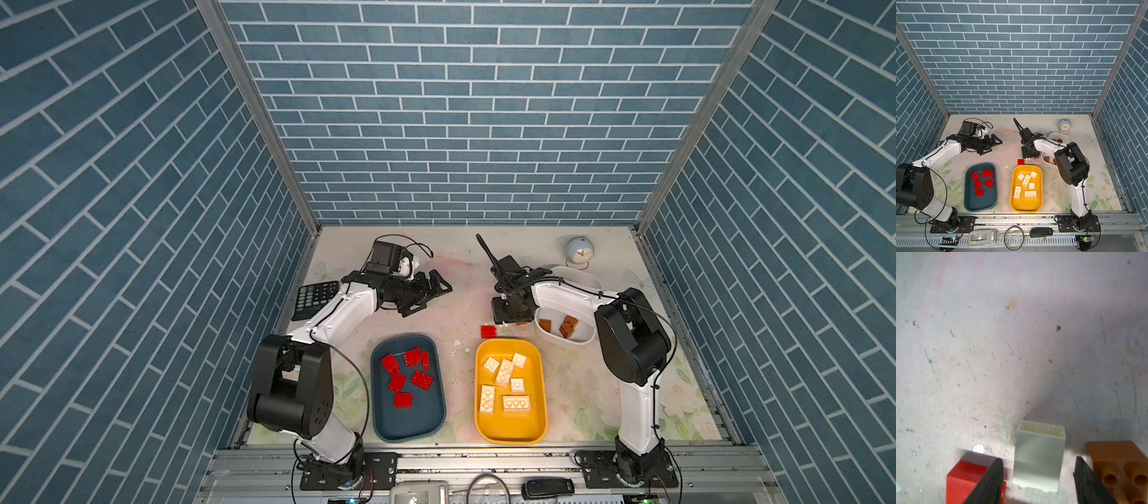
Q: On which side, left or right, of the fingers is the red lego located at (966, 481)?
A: Left.
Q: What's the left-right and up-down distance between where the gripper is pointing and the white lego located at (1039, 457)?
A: Right by 0.3 centimeters and up by 0.5 centimeters.
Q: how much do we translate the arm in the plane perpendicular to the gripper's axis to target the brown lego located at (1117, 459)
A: Right by 5.0 centimeters and up by 1.1 centimeters.
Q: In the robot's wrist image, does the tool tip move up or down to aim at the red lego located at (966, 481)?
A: Down.
